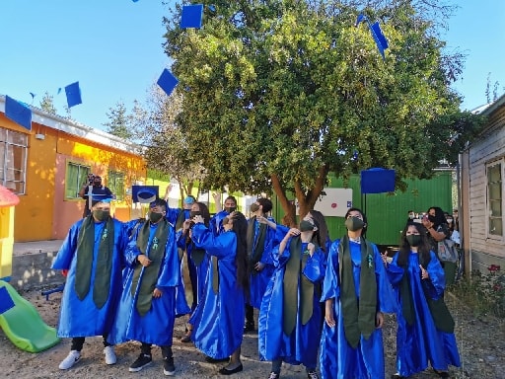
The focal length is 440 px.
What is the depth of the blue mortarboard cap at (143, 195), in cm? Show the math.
Edge pixels: (131, 194), (158, 194)
Physical span ~ 33.1 cm
Apparent span = 158 - 131 = 27 px
Distance = focal length * physical span / apparent span = 440 * 33.1 / 27 = 539.4 cm
